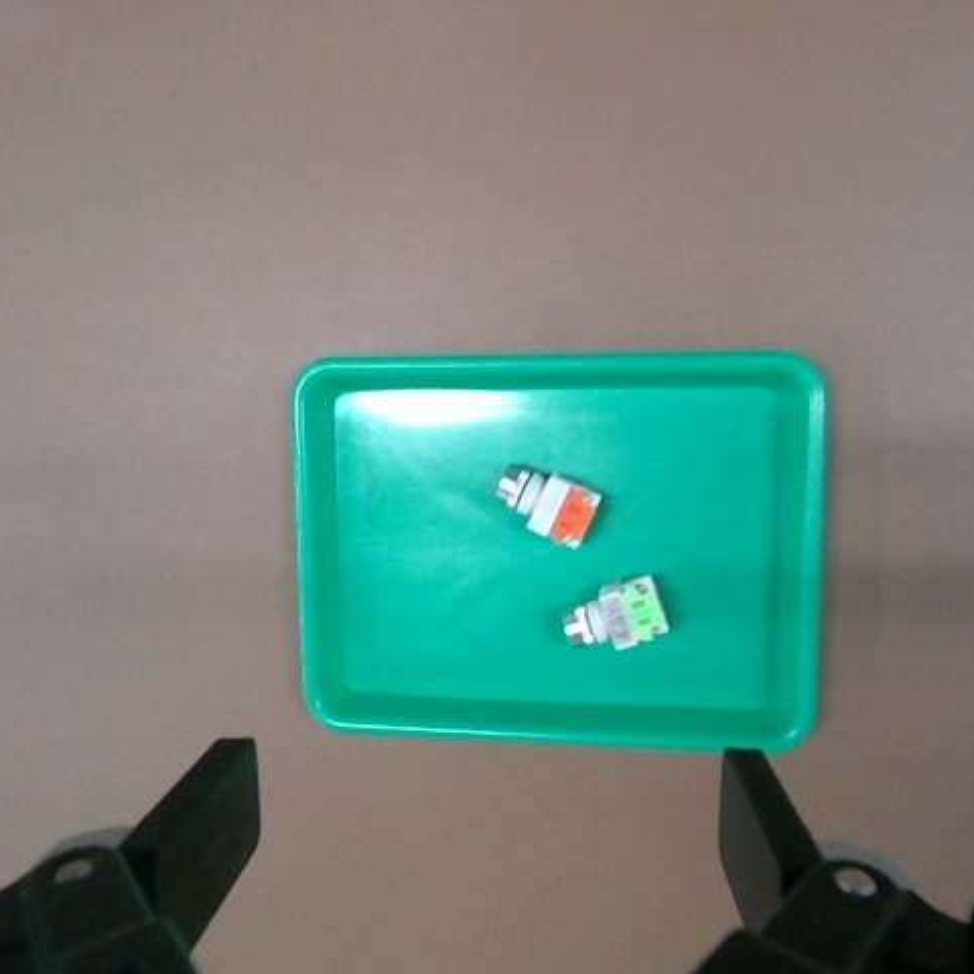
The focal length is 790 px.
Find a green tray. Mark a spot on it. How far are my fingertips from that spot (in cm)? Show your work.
Where the fingertips would meet: pixel (490, 793), depth ≈ 16.4 cm
Green tray: pixel (433, 599), depth ≈ 54.3 cm
Forward = object depth − fingertip depth = 54.3 − 16.4 = 37.9 cm
Right of the fingertips ≈ -6.3 cm
Down from the fingertips ≈ 0.9 cm
Distance = √(forward² + right² + down²) = √(37.9² + (-6.3)² + 0.9²) = 38.4 cm
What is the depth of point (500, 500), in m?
0.53
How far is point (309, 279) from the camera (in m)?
0.53
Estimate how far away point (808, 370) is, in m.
0.47
